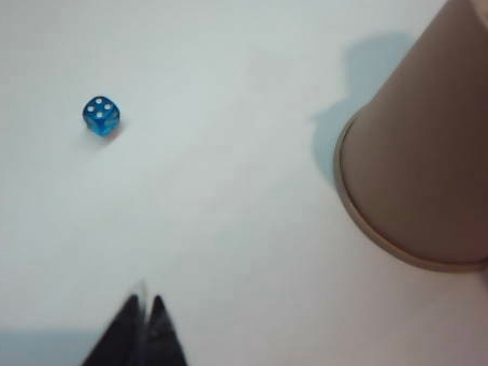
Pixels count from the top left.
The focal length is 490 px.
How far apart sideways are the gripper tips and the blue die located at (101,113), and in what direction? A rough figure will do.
3 cm to the left.
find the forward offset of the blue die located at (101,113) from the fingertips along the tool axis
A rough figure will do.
Close to 11 cm.
